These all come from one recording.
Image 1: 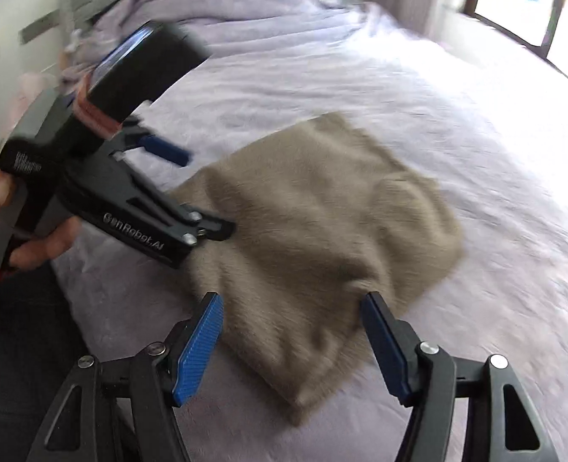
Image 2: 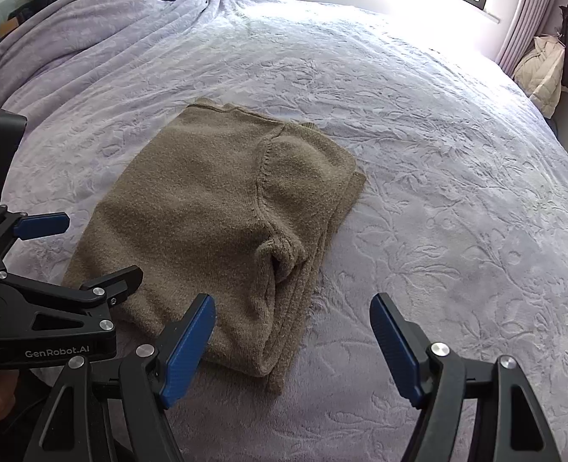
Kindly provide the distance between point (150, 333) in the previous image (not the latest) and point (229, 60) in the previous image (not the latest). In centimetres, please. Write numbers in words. sixty-two centimetres
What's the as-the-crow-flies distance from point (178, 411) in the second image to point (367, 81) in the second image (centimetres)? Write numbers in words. fifty-seven centimetres
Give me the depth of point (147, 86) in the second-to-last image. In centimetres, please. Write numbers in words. nine centimetres
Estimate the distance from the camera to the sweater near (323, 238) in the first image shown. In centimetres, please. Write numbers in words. eighteen centimetres
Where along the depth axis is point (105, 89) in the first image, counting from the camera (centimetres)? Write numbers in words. eight centimetres
